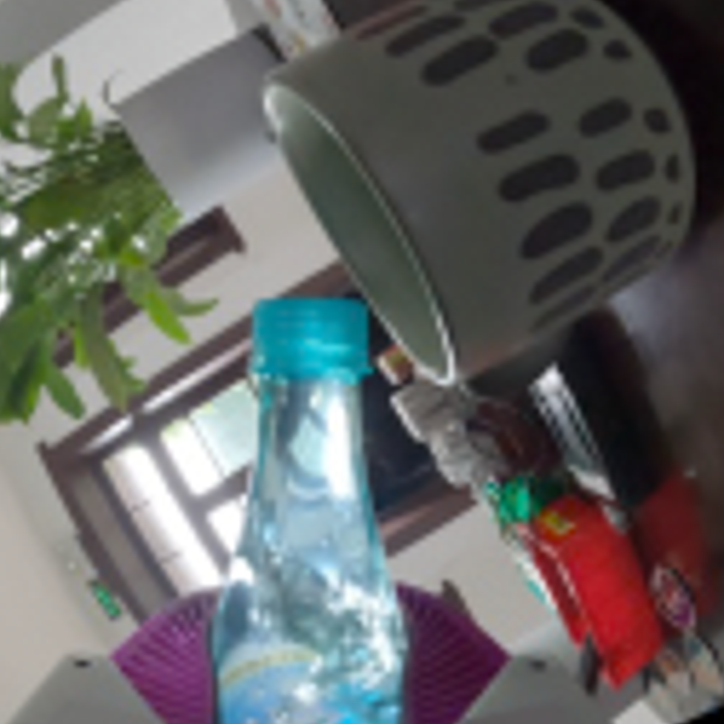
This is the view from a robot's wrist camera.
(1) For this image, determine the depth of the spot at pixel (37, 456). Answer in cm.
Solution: 321.6 centimeters
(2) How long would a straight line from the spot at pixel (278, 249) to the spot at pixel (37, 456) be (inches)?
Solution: 96.5 inches
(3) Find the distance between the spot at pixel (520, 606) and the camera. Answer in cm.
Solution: 330.4 centimeters
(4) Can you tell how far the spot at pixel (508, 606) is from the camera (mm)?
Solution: 3285 millimeters
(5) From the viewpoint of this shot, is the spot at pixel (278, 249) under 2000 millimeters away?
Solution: No
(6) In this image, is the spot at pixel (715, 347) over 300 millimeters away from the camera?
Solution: No
